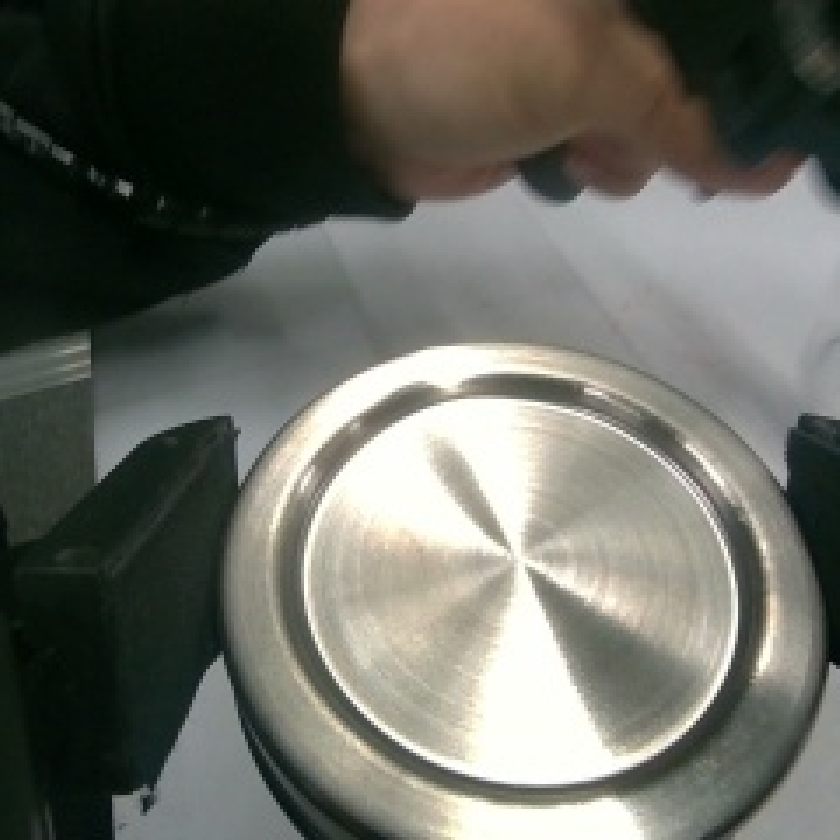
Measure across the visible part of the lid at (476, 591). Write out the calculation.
Physical span ≈ 6.2 cm
Edge pixels: (225, 591), (817, 591)
Span in the image = 817 - 225 = 592 px
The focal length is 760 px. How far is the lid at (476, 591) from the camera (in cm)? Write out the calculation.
Depth = focal length × physical span / span in the image = 760 × 6.2 / 592 = 8.0 cm
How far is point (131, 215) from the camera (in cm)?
23.8
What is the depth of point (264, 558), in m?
0.080
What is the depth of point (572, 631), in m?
0.076
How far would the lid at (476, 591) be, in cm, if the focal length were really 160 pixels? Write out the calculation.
Depth = focal length × physical span / span in the image = 160 × 6.2 / 592 = 1.7 cm
